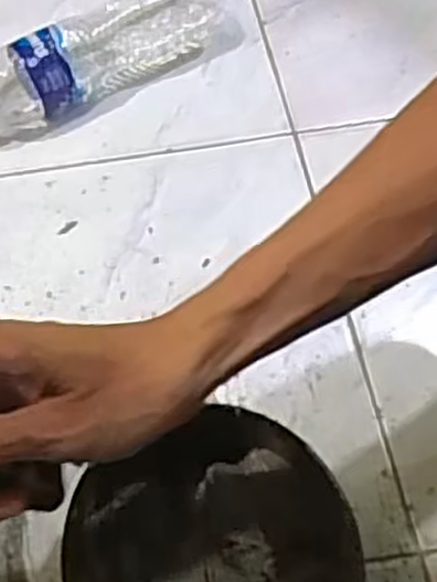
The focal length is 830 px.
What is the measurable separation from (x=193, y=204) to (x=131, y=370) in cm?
30.1

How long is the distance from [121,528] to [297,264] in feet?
0.764

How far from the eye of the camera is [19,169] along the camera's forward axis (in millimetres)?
634

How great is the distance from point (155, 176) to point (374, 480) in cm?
25.9

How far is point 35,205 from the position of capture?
2.035 ft

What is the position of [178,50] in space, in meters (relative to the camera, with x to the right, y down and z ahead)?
(-0.033, -0.202, 0.676)

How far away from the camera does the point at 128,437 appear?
33.8 cm

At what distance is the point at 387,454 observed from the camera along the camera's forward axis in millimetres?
556

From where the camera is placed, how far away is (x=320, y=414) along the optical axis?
1.840 feet

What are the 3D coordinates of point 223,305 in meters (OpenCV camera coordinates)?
(0.001, 0.005, 0.363)

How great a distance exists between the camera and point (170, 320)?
0.365m

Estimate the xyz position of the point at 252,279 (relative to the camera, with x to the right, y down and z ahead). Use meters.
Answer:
(0.014, -0.006, 0.368)

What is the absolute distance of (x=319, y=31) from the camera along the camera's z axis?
0.697 metres

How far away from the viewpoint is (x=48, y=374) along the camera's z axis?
337mm

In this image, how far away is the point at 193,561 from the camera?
0.518 metres
